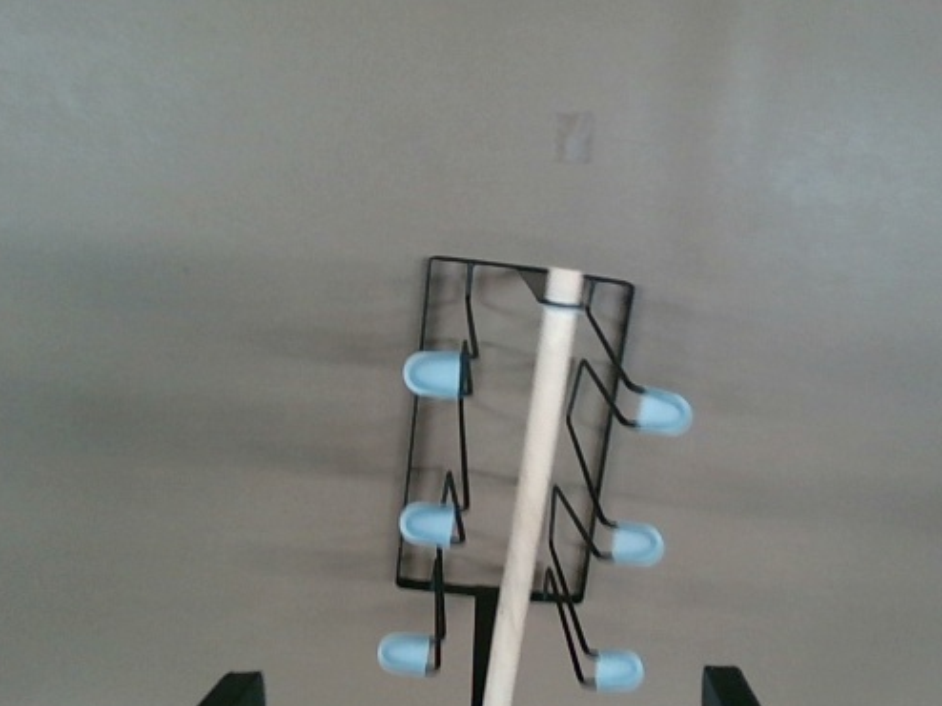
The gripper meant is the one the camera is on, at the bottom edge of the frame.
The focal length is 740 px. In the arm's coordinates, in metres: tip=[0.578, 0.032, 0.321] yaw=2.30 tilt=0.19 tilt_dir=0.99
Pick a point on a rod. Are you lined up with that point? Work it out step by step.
Rod: pixel (563, 285)
Where the gripper would land: (491, 364)
Offset right in the picture ≈ 0.032 m
Offset up in the picture ≈ 0.068 m
Picture right, in the arm's axes = (cos(yaw), sin(yaw)) = (cos(2.30), sin(2.30)) = (-0.666, 0.746)
Picture up, in the arm's axes = (-sin(yaw), cos(yaw)) = (-0.746, -0.666)
Move = offset right × picture right + offset up × picture up = 0.032 × (-0.666, 0.746) + 0.068 × (-0.746, -0.666) = (-0.072, -0.021) m
New position = tip + move = (0.578, 0.032) + (-0.072, -0.021) = (0.506, 0.011) m
Length of the move = √((-0.072)² + (-0.021)²) = 0.075 m
Lined up (within 0.02 m)? 0.075 ≥ 0.02, so no
